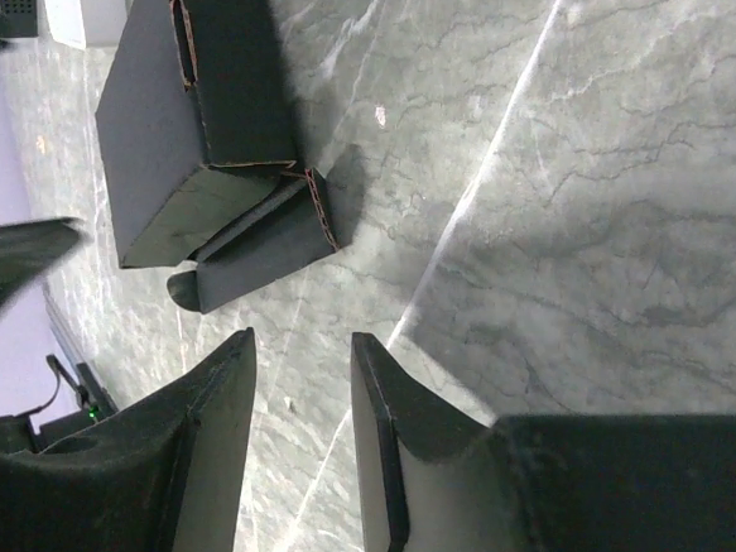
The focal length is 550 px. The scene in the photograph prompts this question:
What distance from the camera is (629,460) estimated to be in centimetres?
3.4

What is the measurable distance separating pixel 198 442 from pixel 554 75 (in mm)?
90

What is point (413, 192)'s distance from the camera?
0.463ft

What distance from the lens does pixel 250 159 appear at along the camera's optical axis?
15.3 centimetres

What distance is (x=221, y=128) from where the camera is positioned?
150 mm

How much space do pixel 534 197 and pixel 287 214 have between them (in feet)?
0.314

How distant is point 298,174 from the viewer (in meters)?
0.169

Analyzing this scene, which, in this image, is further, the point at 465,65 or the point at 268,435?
the point at 268,435

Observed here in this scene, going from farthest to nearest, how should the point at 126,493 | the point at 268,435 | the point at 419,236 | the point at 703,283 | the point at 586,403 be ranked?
the point at 268,435 > the point at 419,236 > the point at 586,403 > the point at 703,283 > the point at 126,493

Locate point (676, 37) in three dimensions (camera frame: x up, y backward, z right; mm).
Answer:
(37, -89, 48)

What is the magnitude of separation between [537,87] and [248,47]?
0.297 ft

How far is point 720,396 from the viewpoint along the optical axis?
9.8 centimetres

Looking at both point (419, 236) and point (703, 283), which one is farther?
point (419, 236)

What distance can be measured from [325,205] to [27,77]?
1.581 feet

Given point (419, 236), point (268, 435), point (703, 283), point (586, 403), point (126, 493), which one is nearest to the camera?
point (126, 493)

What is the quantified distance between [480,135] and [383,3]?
0.140ft

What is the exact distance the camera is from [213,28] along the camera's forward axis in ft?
0.506

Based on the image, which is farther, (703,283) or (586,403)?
(586,403)

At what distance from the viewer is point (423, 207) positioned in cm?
14.0

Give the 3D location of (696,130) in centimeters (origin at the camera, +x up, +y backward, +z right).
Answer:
(2.3, -9.0, 5.2)

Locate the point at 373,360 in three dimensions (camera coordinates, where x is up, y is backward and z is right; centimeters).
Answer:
(-1.8, -11.4, 0.1)

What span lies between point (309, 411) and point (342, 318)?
0.174 ft

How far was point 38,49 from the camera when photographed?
428 mm
